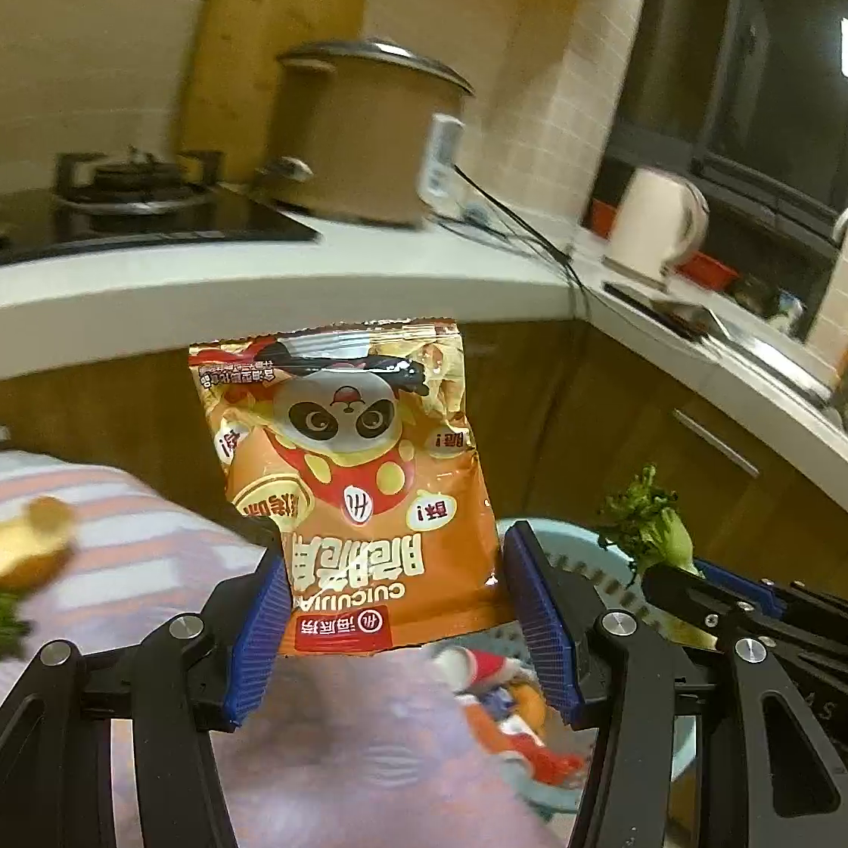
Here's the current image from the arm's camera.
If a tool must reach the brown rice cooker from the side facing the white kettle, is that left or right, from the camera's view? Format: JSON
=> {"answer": "right"}
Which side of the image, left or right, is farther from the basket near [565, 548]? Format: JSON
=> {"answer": "left"}
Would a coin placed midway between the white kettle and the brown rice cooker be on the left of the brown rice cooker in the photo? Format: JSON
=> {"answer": "no"}
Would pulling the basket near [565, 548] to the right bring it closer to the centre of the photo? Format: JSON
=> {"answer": "no"}
